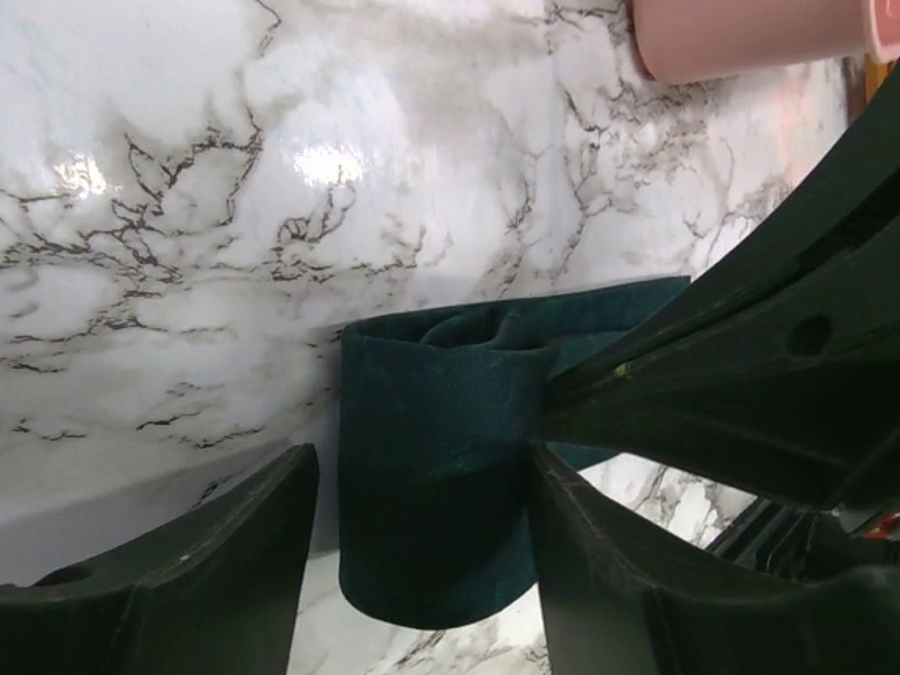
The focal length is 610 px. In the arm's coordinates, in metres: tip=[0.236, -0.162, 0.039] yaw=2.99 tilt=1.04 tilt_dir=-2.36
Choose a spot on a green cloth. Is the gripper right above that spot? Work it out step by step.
Green cloth: pixel (441, 383)
Going straight down, the gripper lands at: (417, 459)
Gap right in the picture ≈ -0.006 m, after correcting for the viewing angle (in raw pixels, the point is right of the landing spot)
Gap up in the picture ≈ 0.020 m
Picture right, in the arm's axes = (cos(yaw), sin(yaw)) = (cos(2.99), sin(2.99)) = (-0.989, 0.151)
Picture up, in the arm's axes = (-sin(yaw), cos(yaw)) = (-0.151, -0.989)
Move = gap right × picture right + gap up × picture up = -0.006 × (-0.989, 0.151) + 0.020 × (-0.151, -0.989) = (0.003, -0.021) m
New position = tip + move = (0.236, -0.162) + (0.003, -0.021) = (0.239, -0.183) m
Distance to move = √(0.003² + (-0.021)²) = 0.021 m
Lined up (within 0.02 m)? 0.021 ≥ 0.02, so no
